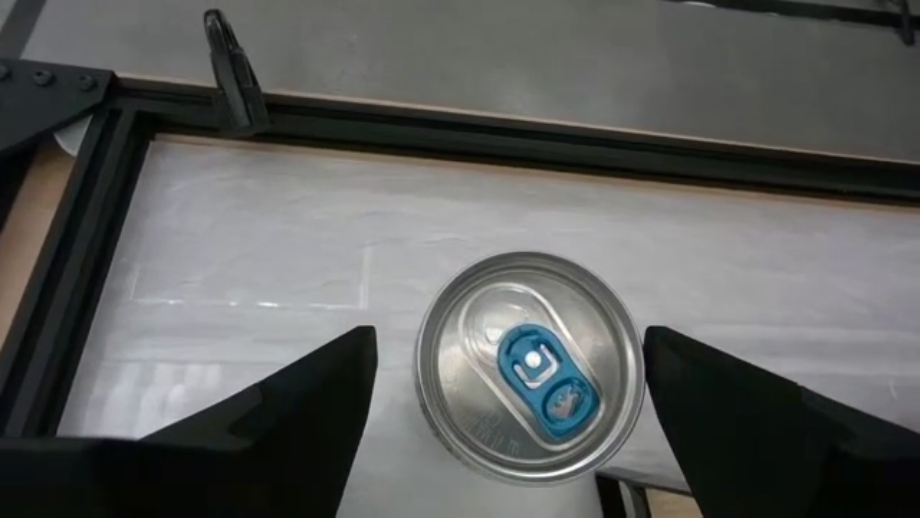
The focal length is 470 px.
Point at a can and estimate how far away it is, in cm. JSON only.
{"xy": [532, 369], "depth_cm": 10.1}
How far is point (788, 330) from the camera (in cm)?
25.5
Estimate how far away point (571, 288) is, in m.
0.108
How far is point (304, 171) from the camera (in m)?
0.260
